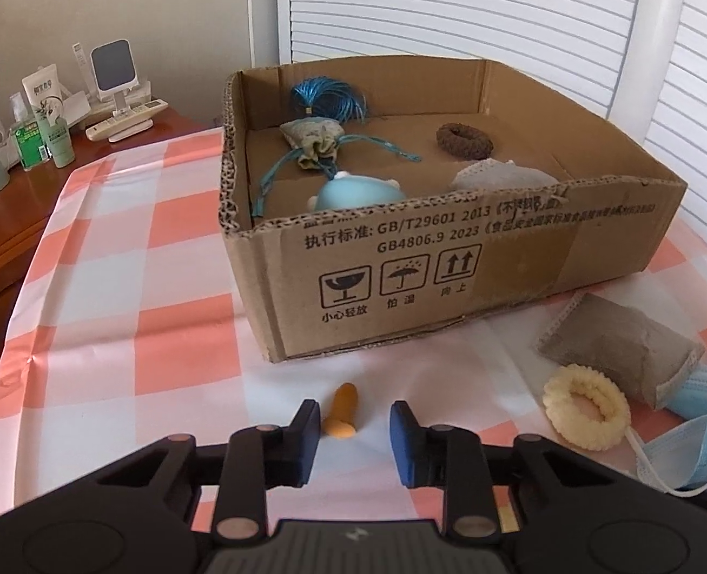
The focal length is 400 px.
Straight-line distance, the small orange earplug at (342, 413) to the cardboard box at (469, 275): 8.1 cm.
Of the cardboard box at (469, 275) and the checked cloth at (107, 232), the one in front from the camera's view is the cardboard box.
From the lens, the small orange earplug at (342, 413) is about 16.0 cm away.
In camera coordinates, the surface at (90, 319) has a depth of 19.6 cm.
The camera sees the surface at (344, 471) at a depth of 14.9 cm.
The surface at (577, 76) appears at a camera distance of 40.6 cm.
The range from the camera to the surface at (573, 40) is 38.3 cm.
